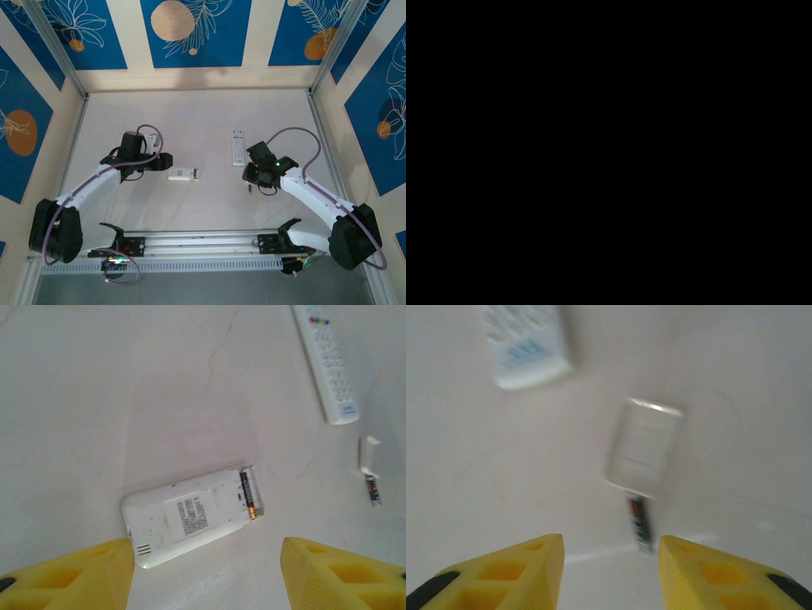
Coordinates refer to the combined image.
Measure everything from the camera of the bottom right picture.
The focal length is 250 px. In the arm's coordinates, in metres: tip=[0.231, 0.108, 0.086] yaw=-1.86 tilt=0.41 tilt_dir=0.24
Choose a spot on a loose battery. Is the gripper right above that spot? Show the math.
Loose battery: at (639, 524)
Spot straight below the gripper: (633, 497)
Error right in the image ≈ 0.003 m
Error up in the image ≈ -0.018 m
Image right, in the arm's axes = (cos(yaw), sin(yaw)) = (cos(-1.86), sin(-1.86)) = (-0.285, -0.958)
Image up, in the arm's axes = (-sin(yaw), cos(yaw)) = (0.958, -0.285)
Move = error right * image right + error up * image up = 0.003 * (-0.285, -0.958) + (-0.018) * (0.958, -0.285) = (-0.018, 0.002) m
Target = tip + move = (0.231, 0.108) + (-0.018, 0.002) = (0.213, 0.110) m
Length of the move = sqrt((-0.018)^2 + 0.002^2) = 0.018 m
Lined up (within 0.02 m)? 0.018 < 0.02, so yes
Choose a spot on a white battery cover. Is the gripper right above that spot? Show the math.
White battery cover: at (644, 448)
Spot straight below the gripper: (633, 497)
Error right in the image ≈ 0.005 m
Error up in the image ≈ 0.032 m
Image right, in the arm's axes = (cos(yaw), sin(yaw)) = (cos(-1.86), sin(-1.86)) = (-0.285, -0.958)
Image up, in the arm's axes = (-sin(yaw), cos(yaw)) = (0.958, -0.285)
Move = error right * image right + error up * image up = 0.005 * (-0.285, -0.958) + 0.032 * (0.958, -0.285) = (0.029, -0.014) m
Target = tip + move = (0.231, 0.108) + (0.029, -0.014) = (0.260, 0.094) m
Length of the move = sqrt(0.029^2 + (-0.014)^2) = 0.032 m
Lined up (within 0.02 m)? 0.032 >= 0.02, so no
